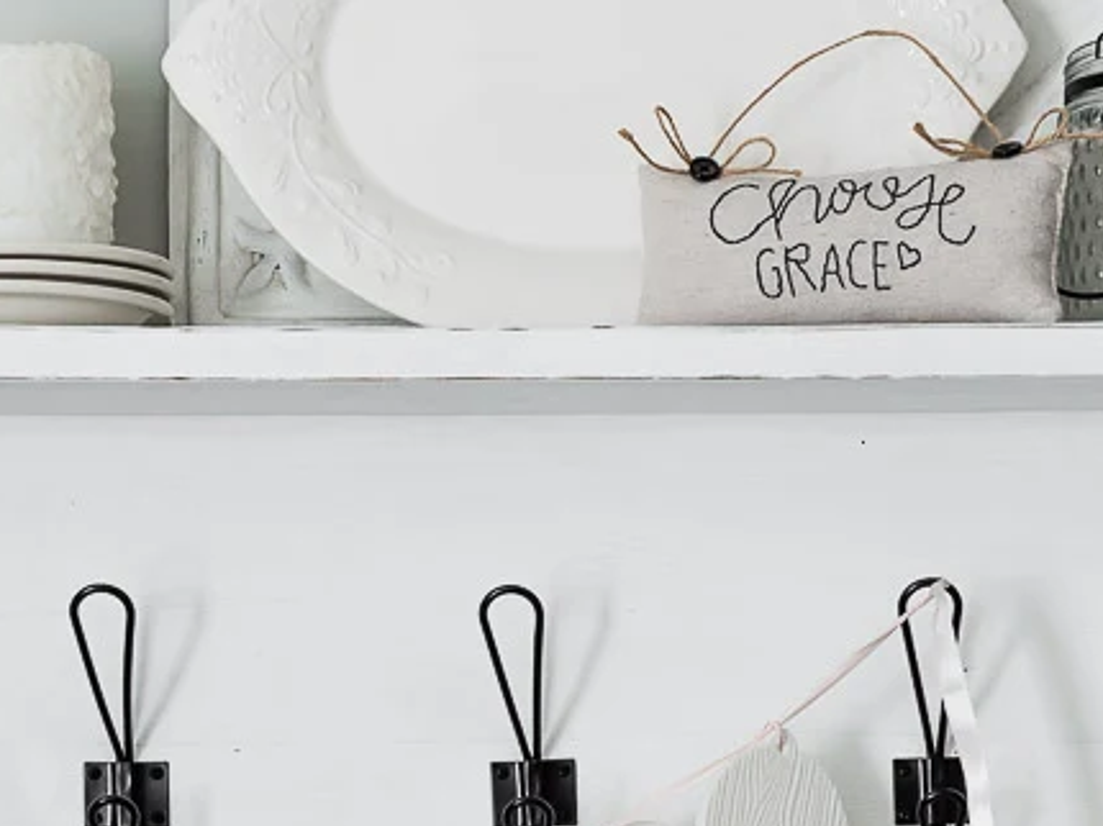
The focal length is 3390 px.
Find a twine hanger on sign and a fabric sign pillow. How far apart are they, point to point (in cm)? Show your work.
Twine hanger on sign: at (950, 147), depth ≈ 153.7 cm
Fabric sign pillow: at (858, 247), depth ≈ 150.2 cm
Gap in the image plane ≈ 6.9 cm
Depth gap = 153.7 - 150.2 = 3.5 cm
Distance = sqrt(gap in the image plane^2 + depth gap^2) = sqrt(6.9^2 + 3.5^2) = 7.7 cm
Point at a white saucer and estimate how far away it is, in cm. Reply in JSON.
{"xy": [16, 303], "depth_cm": 151.4}
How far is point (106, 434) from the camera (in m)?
1.607
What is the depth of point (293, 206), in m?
1.569
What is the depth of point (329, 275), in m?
1.578
